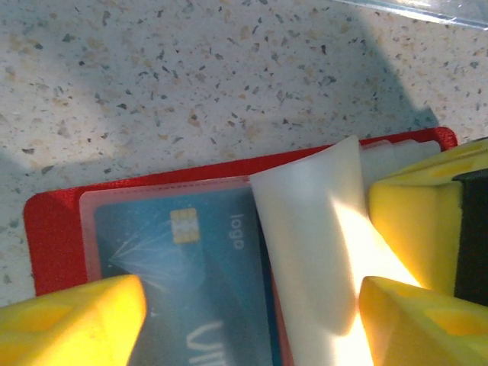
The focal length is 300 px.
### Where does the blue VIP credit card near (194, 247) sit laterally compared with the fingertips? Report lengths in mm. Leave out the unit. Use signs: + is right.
-18

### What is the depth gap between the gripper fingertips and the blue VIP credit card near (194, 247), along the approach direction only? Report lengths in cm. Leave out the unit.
0.9

